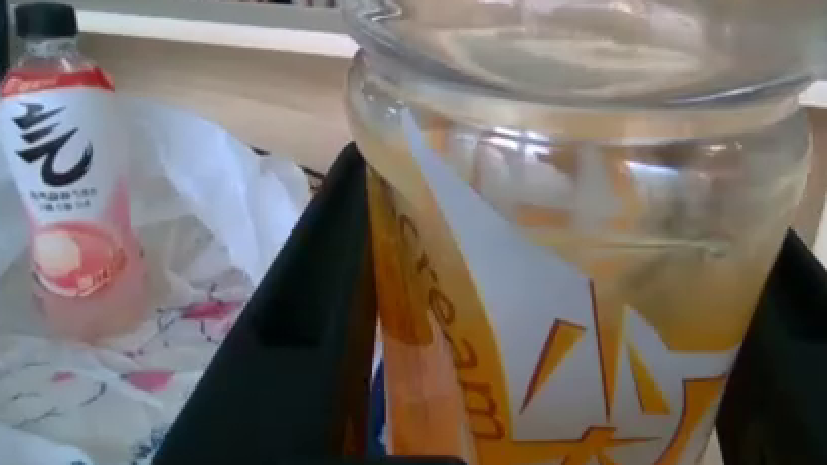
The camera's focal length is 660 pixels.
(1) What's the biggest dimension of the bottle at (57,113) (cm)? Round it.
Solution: I'd put the bottle at (57,113) at 21 centimetres.
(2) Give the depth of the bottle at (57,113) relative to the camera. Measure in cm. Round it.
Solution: Around 37 centimetres.
